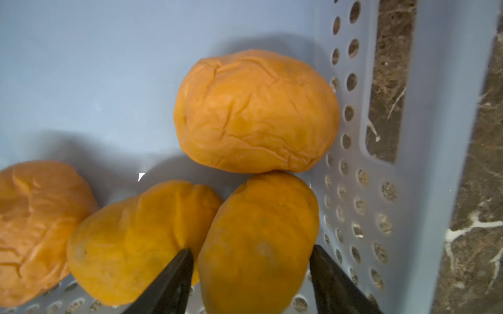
Input: To have my jaws aim straight at the wrinkly orange potato near (255, 116), which way in my camera view: up or down?
Output: up
Input: Give the depth of the wrinkly orange potato near (255, 116) relative to the camera. Use metres.
Output: 0.081
